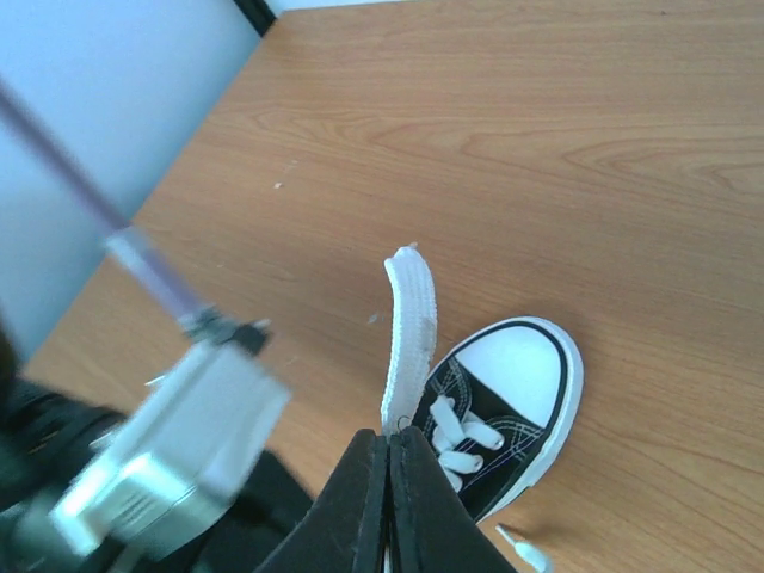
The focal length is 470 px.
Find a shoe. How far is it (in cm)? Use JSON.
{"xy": [497, 408], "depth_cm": 26.3}
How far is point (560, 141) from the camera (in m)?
0.380
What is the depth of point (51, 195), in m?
0.595
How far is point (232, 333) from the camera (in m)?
0.128
